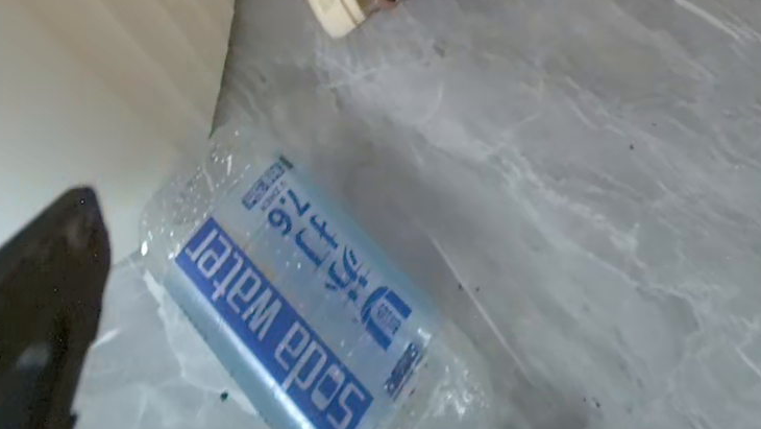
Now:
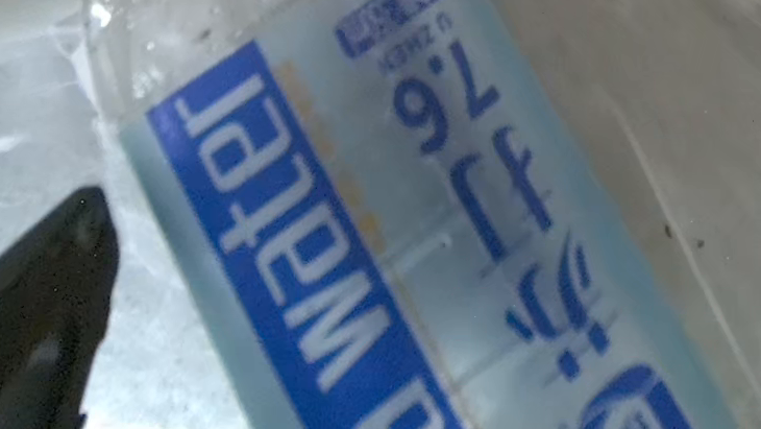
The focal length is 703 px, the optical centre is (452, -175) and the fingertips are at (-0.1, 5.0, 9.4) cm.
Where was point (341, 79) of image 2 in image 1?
[246, 218]
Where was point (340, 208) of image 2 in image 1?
[255, 267]
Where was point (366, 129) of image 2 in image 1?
[259, 234]
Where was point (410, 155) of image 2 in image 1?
[278, 237]
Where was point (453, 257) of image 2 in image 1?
[300, 270]
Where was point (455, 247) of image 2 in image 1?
[300, 266]
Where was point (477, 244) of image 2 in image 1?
[309, 262]
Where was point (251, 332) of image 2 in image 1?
[226, 326]
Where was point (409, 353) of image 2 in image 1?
[291, 314]
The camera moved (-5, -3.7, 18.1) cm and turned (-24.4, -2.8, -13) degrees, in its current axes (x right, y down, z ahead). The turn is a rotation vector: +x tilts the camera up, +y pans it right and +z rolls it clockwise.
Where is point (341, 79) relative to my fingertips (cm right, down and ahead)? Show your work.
Match in image 1: (246, 218)
Lens distortion: small, but non-square pixels can throw off triangulation
Depth by eye ≈ 9.3 cm
Right of the camera ≈ -1.5 cm
Down from the camera ≈ 3.2 cm
From the fingertips = (right, down, depth) - fingertips = (-1.5, 3.2, 9.3) - (-0.1, 5.0, 9.4) = (-1.4, -1.8, -0.1) cm
Between the fingers? maybe
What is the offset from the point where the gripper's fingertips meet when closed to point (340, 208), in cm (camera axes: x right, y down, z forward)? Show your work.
Match in image 1: (255, 267)
Lens distortion: small, but non-square pixels can throw off triangulation
Depth by eye ≈ 8.9 cm
Right of the camera ≈ -1.4 cm
Down from the camera ≈ 4.6 cm
From the fingertips = (right, down, depth) - fingertips = (-1.4, 4.6, 8.9) - (-0.1, 5.0, 9.4) = (-1.3, -0.4, -0.5) cm
Between the fingers? yes
